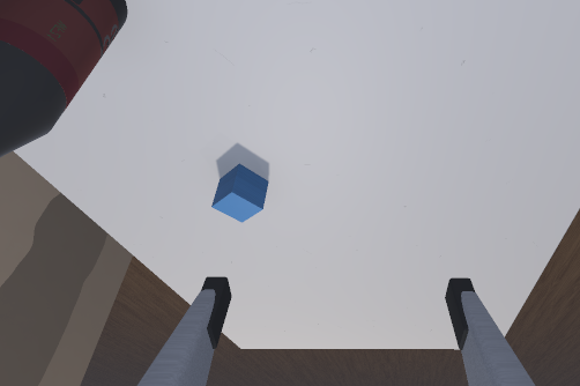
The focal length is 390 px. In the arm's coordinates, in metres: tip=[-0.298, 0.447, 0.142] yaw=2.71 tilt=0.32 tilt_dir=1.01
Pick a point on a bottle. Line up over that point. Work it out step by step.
Bottle: pixel (39, 51)
Going straight down, the gripper lands at: (353, 17)
Gap right in the image ≈ -0.143 m
Gap up in the image ≈ 0.020 m (measured parallel to the ground, though from here the point appears below the landing spot)
Image right, in the arm's axes = (cos(yaw), sin(yaw)) = (cos(2.71), sin(2.71)) = (-0.908, 0.418)
Image up, in the arm's axes = (-sin(yaw), cos(yaw)) = (-0.418, -0.908)
Move = gap right × image right + gap up × image up = -0.143 × (-0.908, 0.418) + 0.020 × (-0.418, -0.908) = (0.121, -0.078) m
New position = tip + move = (-0.298, 0.447) + (0.121, -0.078) = (-0.177, 0.369) m
Length of the move = √(0.121² + (-0.078)²) = 0.144 m
Lined up already (within 0.02 m)? 0.144 ≥ 0.02, so no
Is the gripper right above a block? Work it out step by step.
Block: pixel (240, 193)
Going straight down, the gripper lands at: (353, 17)
Gap right in the image ≈ -0.093 m
Gap up in the image ≈ -0.145 m
Image right, in the arm's axes = (cos(yaw), sin(yaw)) = (cos(2.71), sin(2.71)) = (-0.908, 0.418)
Image up, in the arm's axes = (-sin(yaw), cos(yaw)) = (-0.418, -0.908)
Move = gap right × image right + gap up × image up = -0.093 × (-0.908, 0.418) + (-0.145) × (-0.418, -0.908) = (0.145, 0.093) m
New position = tip + move = (-0.298, 0.447) + (0.145, 0.093) = (-0.153, 0.540) m
Length of the move = √(0.145² + 0.093²) = 0.172 m
Lined up (within 0.02 m)? 0.172 ≥ 0.02, so no
